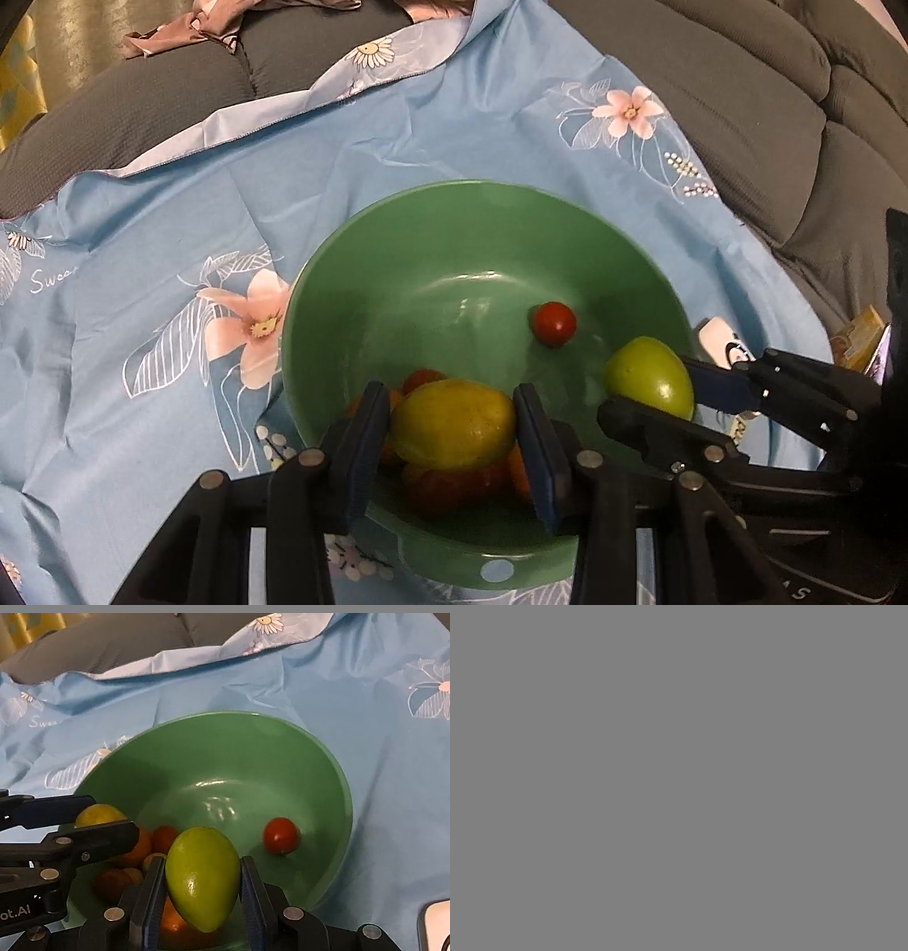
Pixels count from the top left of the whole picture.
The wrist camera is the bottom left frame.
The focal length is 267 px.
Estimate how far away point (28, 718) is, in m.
0.528
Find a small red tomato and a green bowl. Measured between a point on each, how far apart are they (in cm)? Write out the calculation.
Small red tomato: at (280, 835), depth ≈ 19.6 cm
Green bowl: at (295, 739), depth ≈ 19.9 cm
Difference in the image plane ≈ 7.5 cm
Depth difference = 19.9 - 19.6 = 0.3 cm
Straight-line distance = sqrt(difference in the image plane^2 + depth difference^2) = sqrt(7.5^2 + 0.3^2) = 7.5 cm
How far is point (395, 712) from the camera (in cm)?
32.3
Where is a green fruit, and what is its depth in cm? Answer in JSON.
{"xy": [202, 878], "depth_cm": 9.8}
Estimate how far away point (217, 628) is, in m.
0.477
